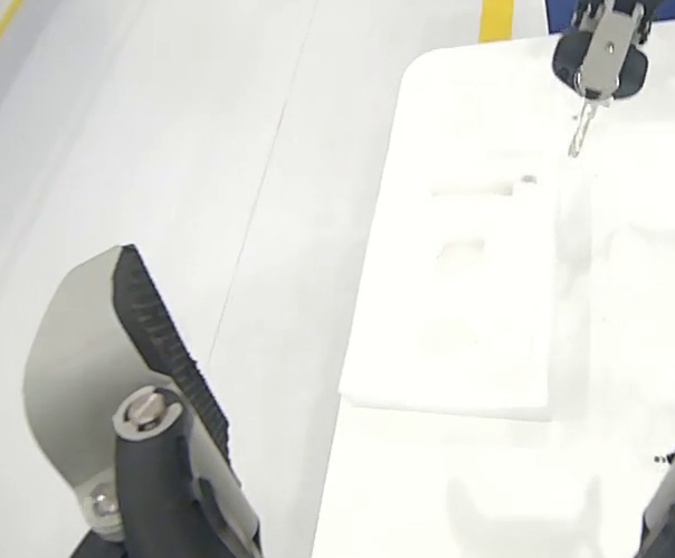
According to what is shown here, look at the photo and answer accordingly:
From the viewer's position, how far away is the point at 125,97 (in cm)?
212.1

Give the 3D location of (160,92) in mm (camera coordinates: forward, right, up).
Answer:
(2047, -629, 671)

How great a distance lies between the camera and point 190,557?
73mm

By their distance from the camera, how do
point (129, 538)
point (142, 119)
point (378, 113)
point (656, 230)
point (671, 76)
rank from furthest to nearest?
point (142, 119) → point (378, 113) → point (671, 76) → point (656, 230) → point (129, 538)

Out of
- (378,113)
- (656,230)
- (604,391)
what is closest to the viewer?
(604,391)

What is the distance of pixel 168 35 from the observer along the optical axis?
2.204 m

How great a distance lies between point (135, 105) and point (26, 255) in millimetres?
632

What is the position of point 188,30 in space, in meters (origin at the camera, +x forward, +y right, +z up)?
(2.160, -0.569, 0.953)

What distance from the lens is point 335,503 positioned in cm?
52.3

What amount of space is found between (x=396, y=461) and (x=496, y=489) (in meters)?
0.100

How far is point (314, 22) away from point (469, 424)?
1733 millimetres

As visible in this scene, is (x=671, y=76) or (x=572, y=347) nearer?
(x=572, y=347)

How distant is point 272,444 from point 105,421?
1231 mm

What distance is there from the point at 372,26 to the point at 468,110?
1250mm

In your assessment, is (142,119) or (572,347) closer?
(572,347)

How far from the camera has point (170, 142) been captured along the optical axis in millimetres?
1897

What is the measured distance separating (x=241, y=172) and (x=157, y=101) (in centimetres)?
57.8

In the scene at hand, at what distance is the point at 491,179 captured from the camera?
570 millimetres

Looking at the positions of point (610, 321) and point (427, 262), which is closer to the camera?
point (610, 321)

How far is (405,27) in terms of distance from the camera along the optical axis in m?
1.685

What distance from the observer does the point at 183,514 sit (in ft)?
0.254

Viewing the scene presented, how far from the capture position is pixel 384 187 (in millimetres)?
616

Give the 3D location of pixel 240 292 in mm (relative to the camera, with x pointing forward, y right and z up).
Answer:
(1496, -250, -35)
